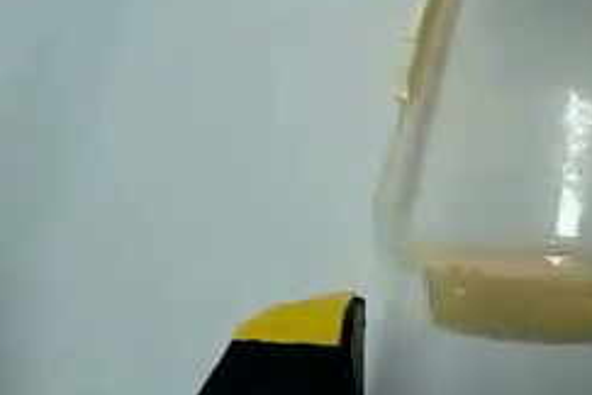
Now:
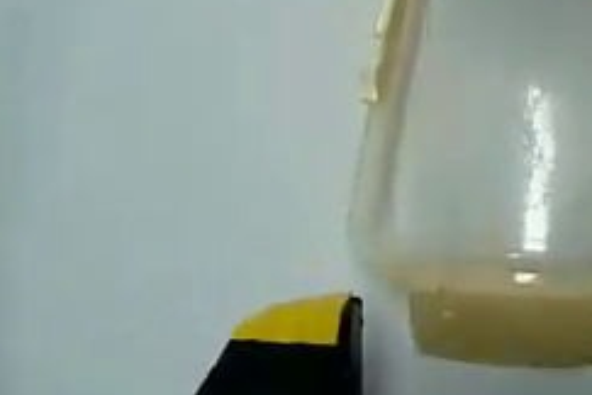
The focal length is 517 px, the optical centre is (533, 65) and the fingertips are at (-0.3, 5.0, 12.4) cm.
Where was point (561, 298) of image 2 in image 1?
[563, 280]
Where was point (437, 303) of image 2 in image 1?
[451, 280]
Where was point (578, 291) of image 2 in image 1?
[579, 274]
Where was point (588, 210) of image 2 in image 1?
out of view
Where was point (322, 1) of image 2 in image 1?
[359, 8]
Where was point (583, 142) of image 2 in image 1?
out of view
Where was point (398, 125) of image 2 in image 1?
[427, 119]
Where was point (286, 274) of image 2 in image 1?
[309, 265]
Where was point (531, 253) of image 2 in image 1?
[541, 239]
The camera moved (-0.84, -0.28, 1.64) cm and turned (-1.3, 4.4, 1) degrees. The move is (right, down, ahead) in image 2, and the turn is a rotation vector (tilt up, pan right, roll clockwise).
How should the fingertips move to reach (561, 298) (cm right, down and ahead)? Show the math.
Same point in image 1: (563, 280)
Lens distortion: noticeable, but triangulation still works here
With the camera's turn undone = (563, 280) rotated by (1.3, -4.4, -1) degrees = (527, 266)
Parallax in x = 527 − 561 = -34 px
Pixels from centre = 527 − 533 = -6 px
Depth = (focal length × move right − pixels from centre × move ahead) / parallax = (517 × (-0.84) − (-6) × 1.64) / (-34) = (-434.28 − (-9.84)) / (-34) = -424.44 / (-34) = 12.5 cm
Right of the camera ≈ 0.7 cm
Down from the camera ≈ 6.1 cm
Offset = (right, down, depth) − fingertips = (0.7, 6.1, 12.5) − (-0.3, 5.0, 12.4) = (1.0, 1.1, 0.1) cm
If I closed now, would that point be between the fingertips? maybe
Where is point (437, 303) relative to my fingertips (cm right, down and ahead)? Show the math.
Same point in image 1: (451, 280)
Lens distortion: too large to triangulate
Depth ≈ 13.0 cm
Right of the camera ≈ -2.7 cm
Down from the camera ≈ 6.6 cm
Offset = (right, down, depth) − fingertips = (-2.7, 6.6, 13.0) − (-0.3, 5.0, 12.4) = (-2.4, 1.6, 0.6) cm
If I closed now, would that point be between the fingertips? maybe
